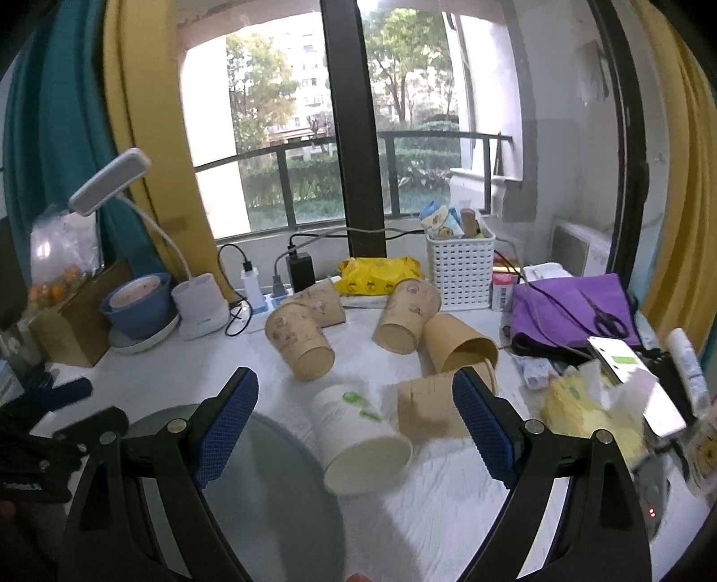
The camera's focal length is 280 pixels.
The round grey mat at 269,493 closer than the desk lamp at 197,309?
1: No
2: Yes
2
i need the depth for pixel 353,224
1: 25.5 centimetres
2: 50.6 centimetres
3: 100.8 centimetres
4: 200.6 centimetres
2
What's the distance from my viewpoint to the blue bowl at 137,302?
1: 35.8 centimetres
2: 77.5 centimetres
1
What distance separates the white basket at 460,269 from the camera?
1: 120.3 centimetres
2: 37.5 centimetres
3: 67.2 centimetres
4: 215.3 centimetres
2
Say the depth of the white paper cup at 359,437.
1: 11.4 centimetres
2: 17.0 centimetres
2
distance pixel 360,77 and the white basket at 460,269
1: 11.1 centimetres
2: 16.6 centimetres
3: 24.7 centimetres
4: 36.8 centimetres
4
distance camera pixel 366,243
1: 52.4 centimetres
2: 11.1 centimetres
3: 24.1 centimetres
1
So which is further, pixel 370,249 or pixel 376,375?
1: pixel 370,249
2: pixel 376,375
1
